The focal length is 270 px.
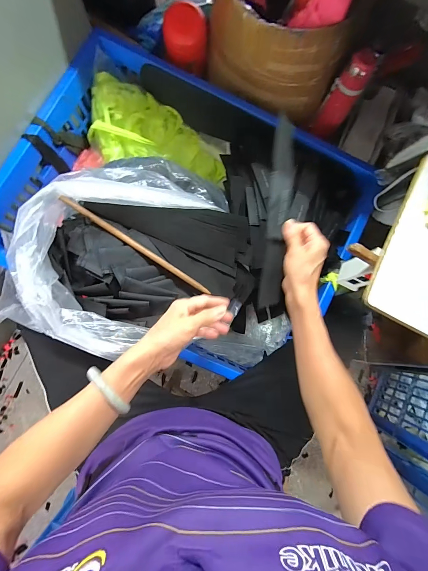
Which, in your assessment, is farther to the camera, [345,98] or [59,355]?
[345,98]

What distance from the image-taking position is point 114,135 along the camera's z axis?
0.740 m

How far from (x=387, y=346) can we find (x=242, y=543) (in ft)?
3.068

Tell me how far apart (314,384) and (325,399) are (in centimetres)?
2.2

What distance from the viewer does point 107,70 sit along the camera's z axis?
692 millimetres

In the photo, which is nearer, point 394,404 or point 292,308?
point 292,308

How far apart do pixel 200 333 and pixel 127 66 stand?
2.463 ft

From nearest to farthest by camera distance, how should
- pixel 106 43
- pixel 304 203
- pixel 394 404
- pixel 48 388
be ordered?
pixel 48 388, pixel 304 203, pixel 106 43, pixel 394 404

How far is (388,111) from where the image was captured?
766 millimetres

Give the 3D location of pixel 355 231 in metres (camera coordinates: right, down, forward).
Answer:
(0.347, -0.133, 0.652)

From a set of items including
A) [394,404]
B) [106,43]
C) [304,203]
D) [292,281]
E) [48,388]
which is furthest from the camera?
[394,404]

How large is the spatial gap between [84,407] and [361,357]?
0.692 meters

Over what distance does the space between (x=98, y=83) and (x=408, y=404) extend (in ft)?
4.337

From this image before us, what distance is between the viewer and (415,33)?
31.71 inches

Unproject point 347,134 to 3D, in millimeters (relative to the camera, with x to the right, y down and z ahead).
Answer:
(382, -433, 765)

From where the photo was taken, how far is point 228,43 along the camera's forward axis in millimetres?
606

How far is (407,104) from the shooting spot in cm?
74.6

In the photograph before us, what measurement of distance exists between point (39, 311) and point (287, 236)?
413 mm

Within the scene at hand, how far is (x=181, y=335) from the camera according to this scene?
0.337 m

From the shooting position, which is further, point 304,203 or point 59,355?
point 304,203

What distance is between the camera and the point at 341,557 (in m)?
0.178

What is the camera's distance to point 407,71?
2.586 feet

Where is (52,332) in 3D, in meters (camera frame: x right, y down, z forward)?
(-0.263, 0.077, 0.434)
